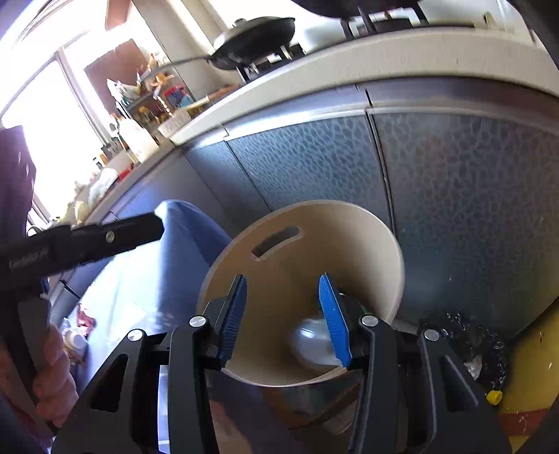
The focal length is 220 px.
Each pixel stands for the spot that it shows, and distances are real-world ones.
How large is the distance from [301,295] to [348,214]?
0.154 m

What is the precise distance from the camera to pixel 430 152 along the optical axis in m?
0.190

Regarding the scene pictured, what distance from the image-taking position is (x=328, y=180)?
1.170 ft

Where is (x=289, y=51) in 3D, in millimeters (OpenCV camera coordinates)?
(15, -335, 305)

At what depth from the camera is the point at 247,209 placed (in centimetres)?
73.3

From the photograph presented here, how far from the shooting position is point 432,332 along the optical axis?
6.3cm

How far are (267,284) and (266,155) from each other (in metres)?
0.262

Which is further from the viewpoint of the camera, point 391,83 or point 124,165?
point 124,165

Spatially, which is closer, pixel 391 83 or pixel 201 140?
pixel 391 83

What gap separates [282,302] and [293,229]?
0.109 metres

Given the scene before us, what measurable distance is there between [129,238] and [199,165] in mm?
714

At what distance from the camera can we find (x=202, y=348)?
0.220ft

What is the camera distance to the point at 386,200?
0.967 feet

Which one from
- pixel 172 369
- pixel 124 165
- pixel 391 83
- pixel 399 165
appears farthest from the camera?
pixel 124 165

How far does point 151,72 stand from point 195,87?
66.5cm

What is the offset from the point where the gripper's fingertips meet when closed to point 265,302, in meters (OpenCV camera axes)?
(-0.024, 0.068, 0.162)

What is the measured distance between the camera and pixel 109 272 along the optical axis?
380 millimetres

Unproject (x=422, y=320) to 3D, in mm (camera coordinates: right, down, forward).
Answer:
(370, 242, 439)

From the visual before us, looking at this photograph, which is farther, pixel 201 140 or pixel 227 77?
pixel 227 77

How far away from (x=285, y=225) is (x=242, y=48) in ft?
1.666

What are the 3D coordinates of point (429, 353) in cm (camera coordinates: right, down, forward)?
(5.3, 4.5, 5.3)

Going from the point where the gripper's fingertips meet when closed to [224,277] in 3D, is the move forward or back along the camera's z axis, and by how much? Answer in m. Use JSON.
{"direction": "forward", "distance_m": 0.132}

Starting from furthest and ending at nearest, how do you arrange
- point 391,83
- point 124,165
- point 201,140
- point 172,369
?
1. point 124,165
2. point 201,140
3. point 391,83
4. point 172,369

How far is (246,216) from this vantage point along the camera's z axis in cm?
79.5

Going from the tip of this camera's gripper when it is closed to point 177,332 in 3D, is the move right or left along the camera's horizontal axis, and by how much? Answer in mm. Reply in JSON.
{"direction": "left", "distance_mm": 40}

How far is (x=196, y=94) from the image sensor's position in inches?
35.63

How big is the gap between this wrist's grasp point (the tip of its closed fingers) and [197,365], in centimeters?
7.9
